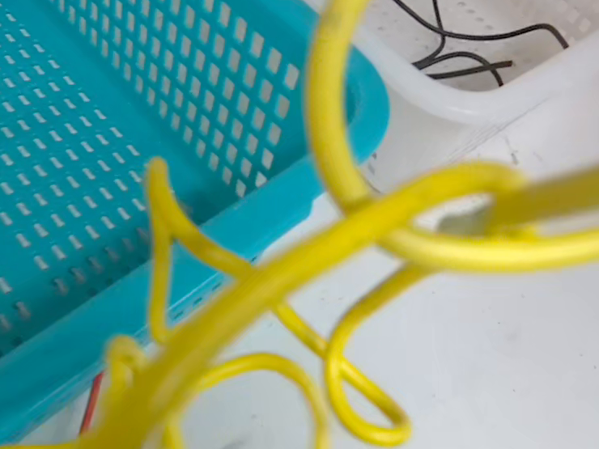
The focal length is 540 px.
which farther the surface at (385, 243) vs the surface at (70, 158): the surface at (70, 158)
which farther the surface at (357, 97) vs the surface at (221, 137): the surface at (221, 137)
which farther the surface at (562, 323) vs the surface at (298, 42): the surface at (562, 323)
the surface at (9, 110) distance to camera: 12.2 inches
